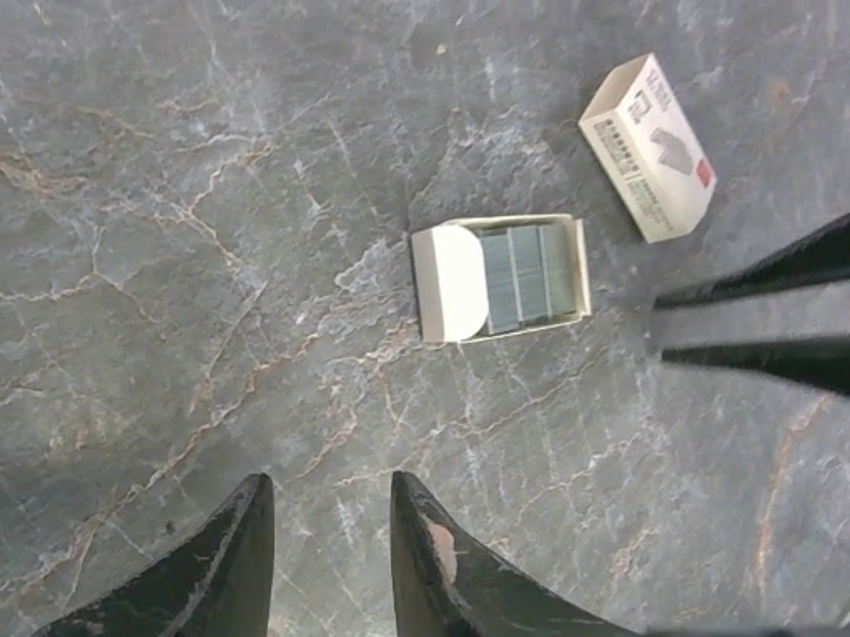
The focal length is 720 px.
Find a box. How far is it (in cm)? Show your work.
Pixel: (647, 147)
Endpoints: (609, 75), (690, 232)
Size in the image = √((690 - 609)² + (232 - 75)²) = 177 px
True size ≈ 6.0 cm
Depth = focal length × true size / size in the image = 720 × 6.0 / 177 = 24.4 cm
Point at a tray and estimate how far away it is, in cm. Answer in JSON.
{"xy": [501, 278], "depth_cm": 19.7}
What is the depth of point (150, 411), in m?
0.15
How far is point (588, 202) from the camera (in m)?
0.24
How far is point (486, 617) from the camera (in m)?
0.08
